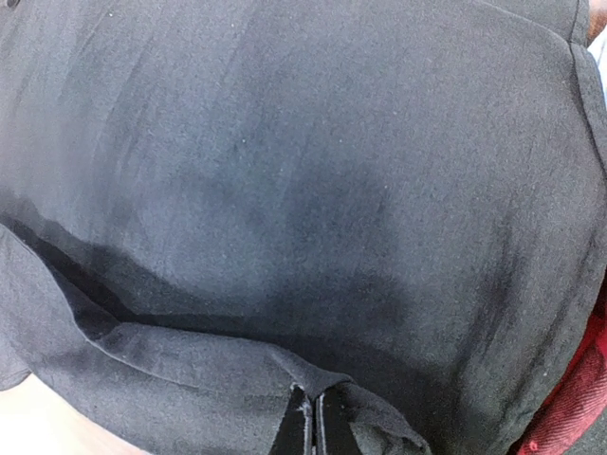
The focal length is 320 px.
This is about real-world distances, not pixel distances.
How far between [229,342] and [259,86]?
0.100 m

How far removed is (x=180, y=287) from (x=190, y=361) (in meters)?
0.031

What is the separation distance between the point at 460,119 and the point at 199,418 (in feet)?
0.517

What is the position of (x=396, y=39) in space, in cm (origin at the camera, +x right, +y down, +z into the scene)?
(3.5, -7.3, 10.9)

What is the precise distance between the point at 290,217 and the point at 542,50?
0.428 ft

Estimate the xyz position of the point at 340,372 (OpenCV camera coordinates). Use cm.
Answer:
(1.2, 5.5, 11.2)

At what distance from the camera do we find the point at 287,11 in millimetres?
116

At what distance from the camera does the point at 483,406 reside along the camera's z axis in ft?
0.313

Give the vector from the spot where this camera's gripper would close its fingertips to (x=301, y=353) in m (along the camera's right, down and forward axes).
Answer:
(-0.004, -0.005, 0.025)

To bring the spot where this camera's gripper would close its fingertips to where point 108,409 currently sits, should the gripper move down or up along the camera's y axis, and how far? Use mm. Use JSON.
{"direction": "down", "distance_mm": 38}

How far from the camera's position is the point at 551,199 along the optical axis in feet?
0.318

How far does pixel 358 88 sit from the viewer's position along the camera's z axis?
0.368 feet

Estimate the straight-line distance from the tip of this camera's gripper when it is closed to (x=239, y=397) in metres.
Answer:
0.034

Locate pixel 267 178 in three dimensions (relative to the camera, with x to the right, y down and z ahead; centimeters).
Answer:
(-1.5, -1.8, 11.9)

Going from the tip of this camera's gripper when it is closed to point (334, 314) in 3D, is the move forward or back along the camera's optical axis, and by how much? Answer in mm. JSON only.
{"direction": "forward", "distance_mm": 24}

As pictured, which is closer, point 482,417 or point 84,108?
point 482,417

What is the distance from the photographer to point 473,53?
10.3 cm

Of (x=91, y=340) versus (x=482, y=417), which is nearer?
(x=482, y=417)

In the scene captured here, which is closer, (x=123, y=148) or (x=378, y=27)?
(x=378, y=27)

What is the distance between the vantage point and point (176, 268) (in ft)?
0.417

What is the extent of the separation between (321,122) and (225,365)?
9.8cm

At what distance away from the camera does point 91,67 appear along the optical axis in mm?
135

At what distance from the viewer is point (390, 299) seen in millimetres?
111

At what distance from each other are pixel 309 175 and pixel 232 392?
0.287 feet

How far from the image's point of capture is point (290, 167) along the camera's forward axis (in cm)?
11.7
